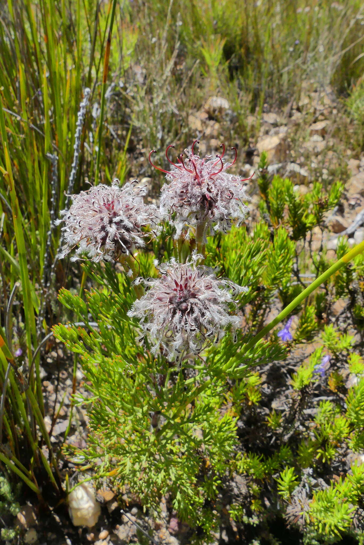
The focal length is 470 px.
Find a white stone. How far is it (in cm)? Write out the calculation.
Location: (83, 506)
Edge pixels: (81, 484), (89, 527)
Size in the image = sqrt((89 - 81)**2 + (527 - 484)**2) = 44 px
Physical size ~ 3.0 cm
Distance from the camera = focal length * physical size / size in the image = 470 * 3.0 / 44 = 32.0 cm
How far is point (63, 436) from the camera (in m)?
0.362
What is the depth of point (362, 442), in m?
0.289
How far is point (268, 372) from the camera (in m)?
0.403
